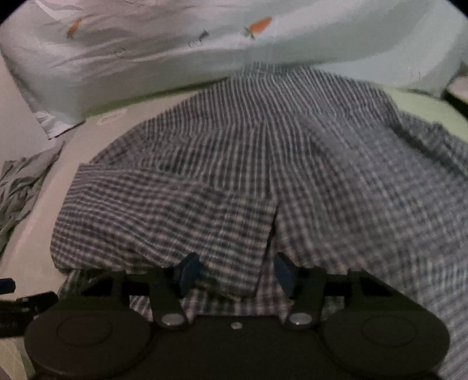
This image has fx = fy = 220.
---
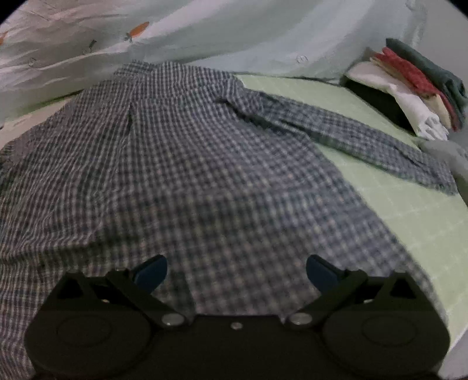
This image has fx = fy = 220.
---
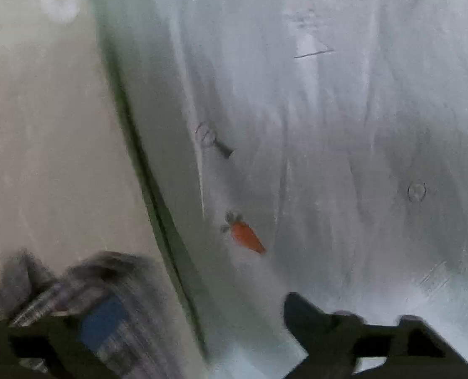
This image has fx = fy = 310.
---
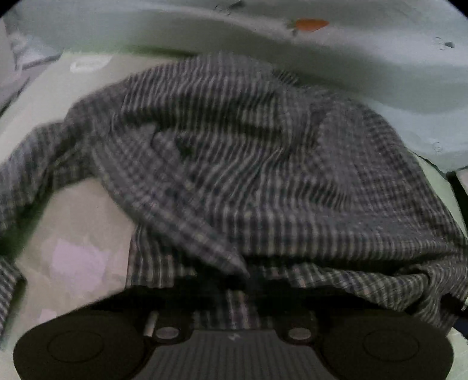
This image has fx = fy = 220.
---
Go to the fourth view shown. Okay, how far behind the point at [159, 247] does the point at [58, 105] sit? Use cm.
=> 10.9 cm
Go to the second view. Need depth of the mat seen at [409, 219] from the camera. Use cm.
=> 20.6 cm
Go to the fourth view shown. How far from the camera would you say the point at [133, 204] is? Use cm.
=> 14.9 cm
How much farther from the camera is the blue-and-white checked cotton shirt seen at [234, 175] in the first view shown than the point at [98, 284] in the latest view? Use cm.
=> 9.2 cm
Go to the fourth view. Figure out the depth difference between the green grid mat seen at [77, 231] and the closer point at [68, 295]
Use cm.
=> 3.4 cm
